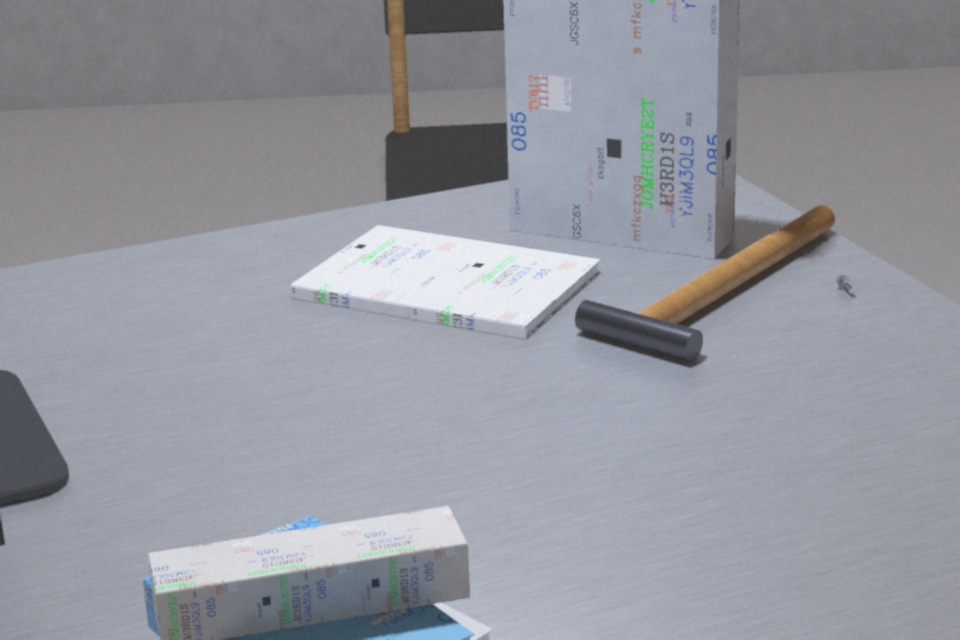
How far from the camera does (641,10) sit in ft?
5.460

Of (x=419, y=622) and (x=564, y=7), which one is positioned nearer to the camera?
(x=419, y=622)

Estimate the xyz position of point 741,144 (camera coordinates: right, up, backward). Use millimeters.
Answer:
(638, 428, -4584)

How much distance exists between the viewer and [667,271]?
1705mm

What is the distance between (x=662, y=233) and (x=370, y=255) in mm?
271

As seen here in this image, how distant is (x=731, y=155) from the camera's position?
1.727 m

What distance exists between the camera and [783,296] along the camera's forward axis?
164.4 centimetres

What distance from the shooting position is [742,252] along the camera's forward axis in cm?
167.3

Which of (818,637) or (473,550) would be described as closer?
(818,637)

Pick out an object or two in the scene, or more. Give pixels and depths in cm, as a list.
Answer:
- box (309, 576): 107.5 cm

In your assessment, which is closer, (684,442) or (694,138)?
(684,442)

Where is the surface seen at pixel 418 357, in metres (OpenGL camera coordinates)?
(-0.051, -0.031, -1.553)

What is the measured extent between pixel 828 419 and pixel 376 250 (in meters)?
0.499

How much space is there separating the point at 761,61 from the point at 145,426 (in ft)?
12.648

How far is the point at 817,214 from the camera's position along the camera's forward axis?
175.6 centimetres

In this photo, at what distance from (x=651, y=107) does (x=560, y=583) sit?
602 mm

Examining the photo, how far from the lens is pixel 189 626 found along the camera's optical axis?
106.8 centimetres

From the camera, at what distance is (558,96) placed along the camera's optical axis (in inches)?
68.23
